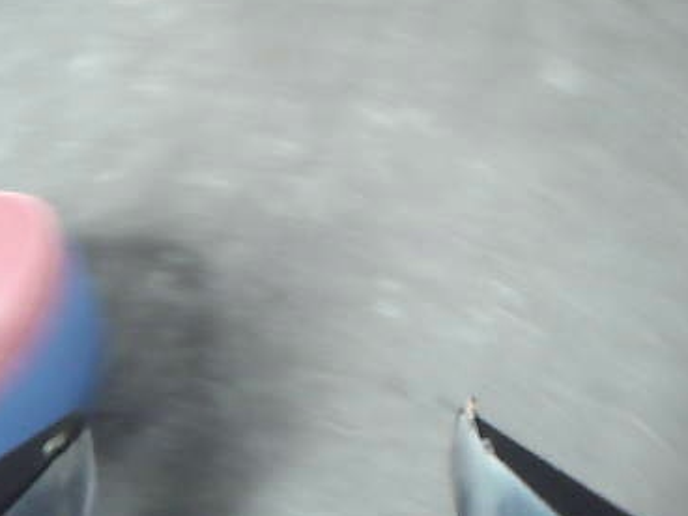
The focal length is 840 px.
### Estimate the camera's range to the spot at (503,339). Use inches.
14.5 inches

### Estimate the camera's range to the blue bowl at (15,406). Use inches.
12.3 inches

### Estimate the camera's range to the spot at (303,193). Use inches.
17.6 inches

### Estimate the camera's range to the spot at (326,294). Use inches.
16.0 inches

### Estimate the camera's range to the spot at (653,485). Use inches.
12.6 inches

